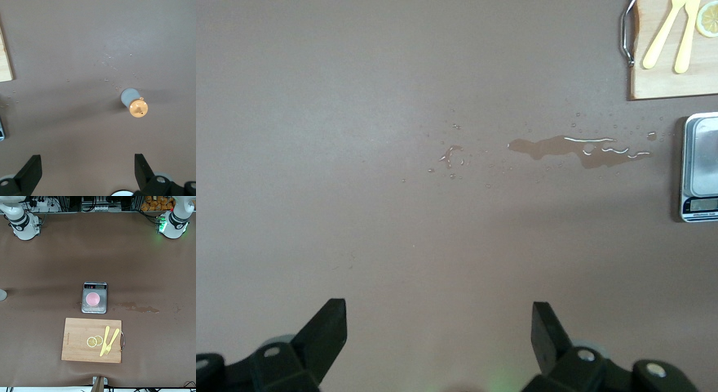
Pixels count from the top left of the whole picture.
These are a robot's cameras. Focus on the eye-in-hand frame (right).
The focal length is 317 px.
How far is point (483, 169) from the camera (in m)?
0.612
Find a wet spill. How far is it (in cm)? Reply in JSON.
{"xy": [579, 150], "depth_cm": 60.3}
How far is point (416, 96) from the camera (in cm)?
58.7
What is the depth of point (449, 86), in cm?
58.3
